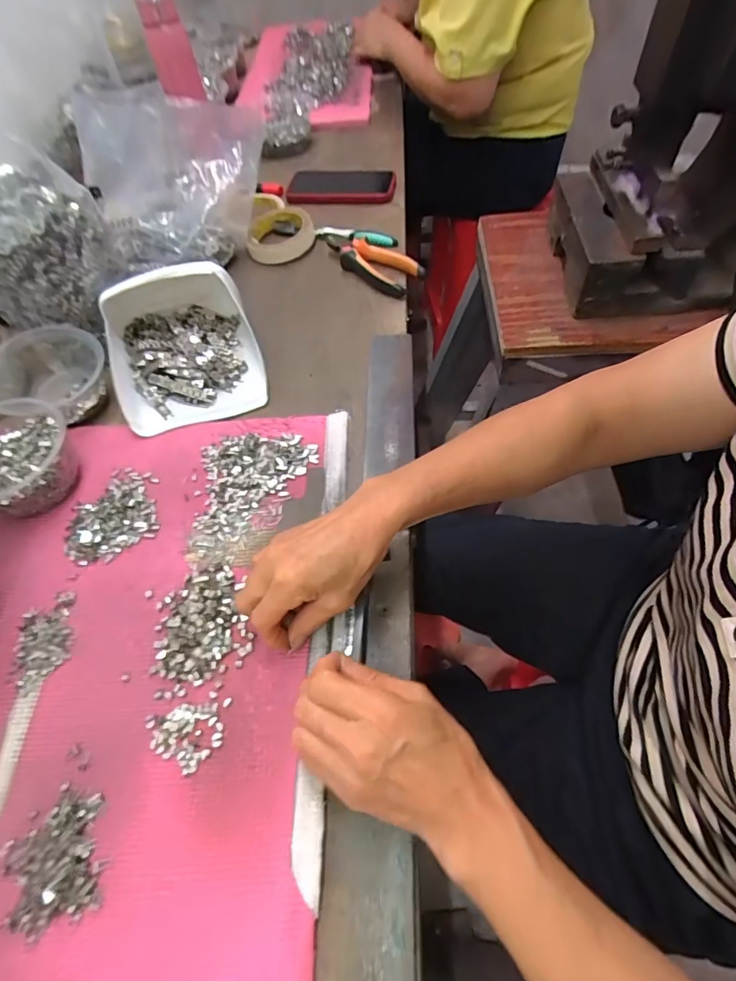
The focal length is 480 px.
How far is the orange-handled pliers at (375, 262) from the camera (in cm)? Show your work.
Opposite edges: (327, 232), (418, 280)
True size across the line of sight: about 13.8 cm
Size in the image = sqrt((418 - 327)^2 + (280 - 232)^2) = 103 px
Distance = focal length * true size / size in the image = 480 * 13.8 / 103 = 64.3 cm
